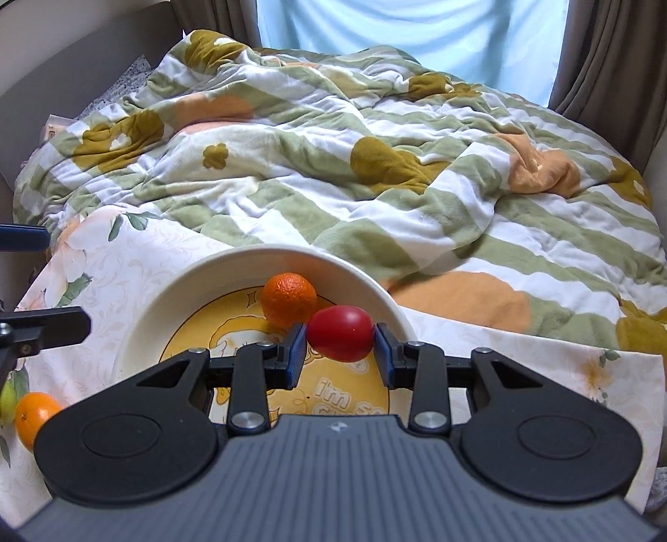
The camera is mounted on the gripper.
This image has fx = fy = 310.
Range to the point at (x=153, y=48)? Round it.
Approximately 0.96 metres.
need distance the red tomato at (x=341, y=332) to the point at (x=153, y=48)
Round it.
Approximately 1.57 metres.
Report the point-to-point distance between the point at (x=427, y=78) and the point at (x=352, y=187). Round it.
Approximately 0.47 metres.
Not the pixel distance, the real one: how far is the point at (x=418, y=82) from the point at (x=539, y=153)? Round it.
Approximately 0.38 metres.
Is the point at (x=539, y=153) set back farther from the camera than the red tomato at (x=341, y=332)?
Yep.
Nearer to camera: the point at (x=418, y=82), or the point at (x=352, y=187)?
The point at (x=352, y=187).
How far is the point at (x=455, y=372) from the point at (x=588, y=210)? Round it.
Approximately 0.64 metres.
